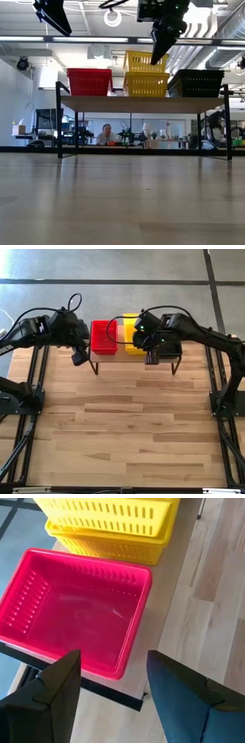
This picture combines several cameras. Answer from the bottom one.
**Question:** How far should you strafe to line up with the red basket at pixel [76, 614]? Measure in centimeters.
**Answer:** Should be 3.9 centimeters left.

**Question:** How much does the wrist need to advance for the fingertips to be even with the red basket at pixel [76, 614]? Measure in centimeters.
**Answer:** Looks like 17.7 centimeters.

